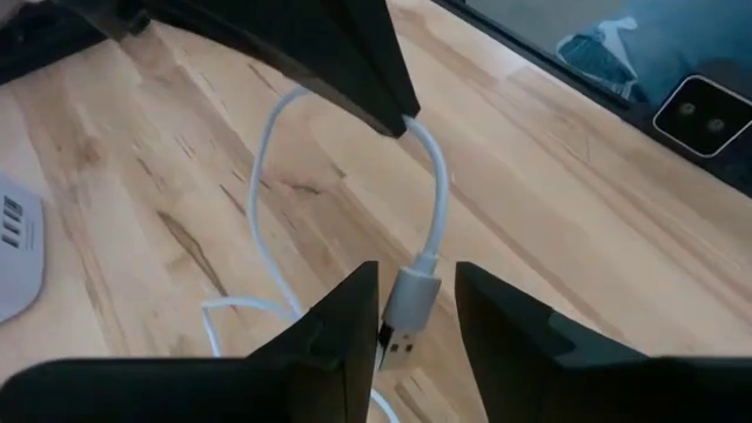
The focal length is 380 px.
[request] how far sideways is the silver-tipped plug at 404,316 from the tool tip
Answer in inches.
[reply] 0.1 left
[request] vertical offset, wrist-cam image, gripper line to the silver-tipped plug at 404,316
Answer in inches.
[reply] 0.4 down
